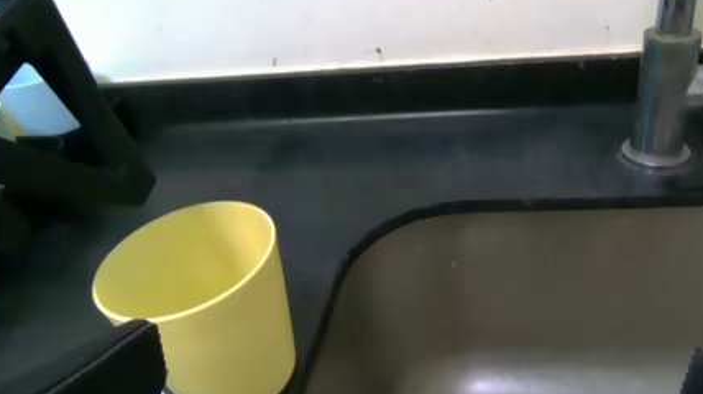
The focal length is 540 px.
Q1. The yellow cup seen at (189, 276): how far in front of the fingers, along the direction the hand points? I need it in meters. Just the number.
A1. 0.116

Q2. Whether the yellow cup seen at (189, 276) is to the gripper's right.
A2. No.

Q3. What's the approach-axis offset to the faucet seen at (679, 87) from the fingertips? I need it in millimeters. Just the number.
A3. 273

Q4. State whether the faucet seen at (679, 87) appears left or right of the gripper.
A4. right

